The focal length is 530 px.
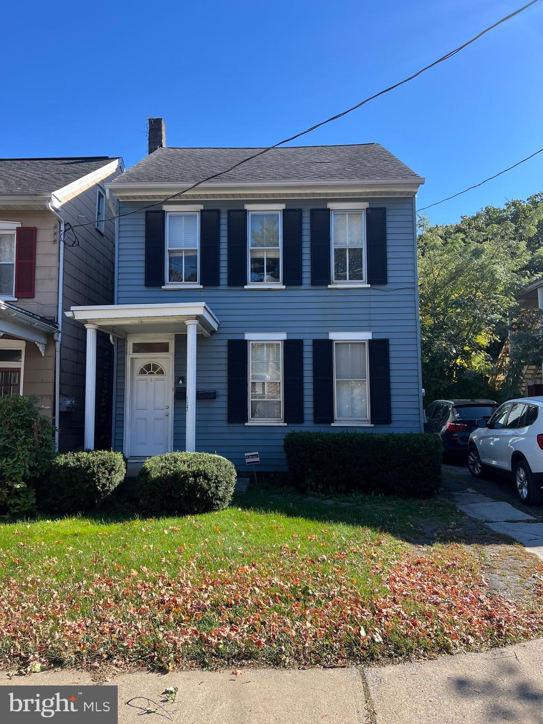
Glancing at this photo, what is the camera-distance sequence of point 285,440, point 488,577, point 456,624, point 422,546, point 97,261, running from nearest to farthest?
point 456,624 < point 488,577 < point 422,546 < point 285,440 < point 97,261

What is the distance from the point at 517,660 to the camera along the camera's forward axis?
12.2 ft

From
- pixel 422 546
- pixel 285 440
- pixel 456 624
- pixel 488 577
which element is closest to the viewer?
pixel 456 624

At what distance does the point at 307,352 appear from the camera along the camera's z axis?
36.9 ft

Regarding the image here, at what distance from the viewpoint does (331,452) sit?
9594 millimetres

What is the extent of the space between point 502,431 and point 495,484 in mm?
1662

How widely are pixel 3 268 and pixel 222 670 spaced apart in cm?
993

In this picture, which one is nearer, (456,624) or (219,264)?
(456,624)

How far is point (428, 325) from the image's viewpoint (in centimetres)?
1856

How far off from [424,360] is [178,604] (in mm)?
14671

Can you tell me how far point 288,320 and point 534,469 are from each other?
5.48 metres

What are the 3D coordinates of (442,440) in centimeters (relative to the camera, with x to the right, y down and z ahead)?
(404, 185, 1250)

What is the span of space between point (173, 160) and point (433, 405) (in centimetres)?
926

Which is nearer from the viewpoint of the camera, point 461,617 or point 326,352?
point 461,617

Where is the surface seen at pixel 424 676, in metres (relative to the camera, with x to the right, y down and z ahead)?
(1.01, 2.09, 3.52)

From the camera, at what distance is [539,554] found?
6055mm

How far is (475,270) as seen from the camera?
18.3 meters

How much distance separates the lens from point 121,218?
1157 cm

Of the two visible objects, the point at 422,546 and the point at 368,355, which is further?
the point at 368,355

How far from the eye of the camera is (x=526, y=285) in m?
19.2

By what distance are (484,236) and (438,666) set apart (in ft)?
67.9

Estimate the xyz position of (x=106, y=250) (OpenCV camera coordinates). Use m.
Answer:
(-4.35, -2.94, 13.97)

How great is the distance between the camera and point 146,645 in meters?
3.85
